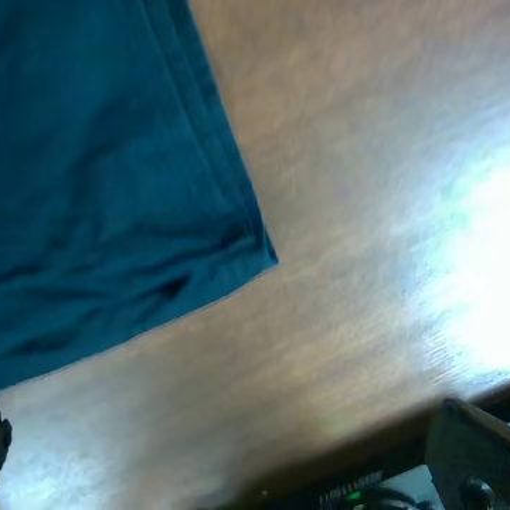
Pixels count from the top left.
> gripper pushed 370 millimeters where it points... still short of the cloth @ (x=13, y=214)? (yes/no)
no
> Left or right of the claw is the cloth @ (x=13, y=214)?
Left, I think.
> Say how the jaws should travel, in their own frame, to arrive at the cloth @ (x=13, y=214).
Go 123 millimeters to the left, 22 millimeters down and 188 millimeters forward.
